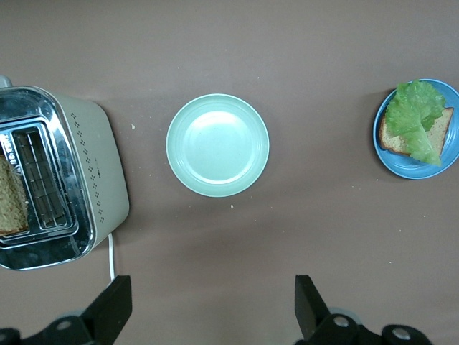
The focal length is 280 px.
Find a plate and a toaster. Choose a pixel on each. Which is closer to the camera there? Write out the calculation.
Plate: pixel (217, 141), depth ≈ 55.3 cm
Toaster: pixel (58, 140), depth ≈ 36.8 cm
Comparison: 36.8 < 55.3
Closer to the camera: toaster
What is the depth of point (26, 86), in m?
0.360
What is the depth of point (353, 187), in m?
0.587
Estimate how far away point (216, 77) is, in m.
0.541
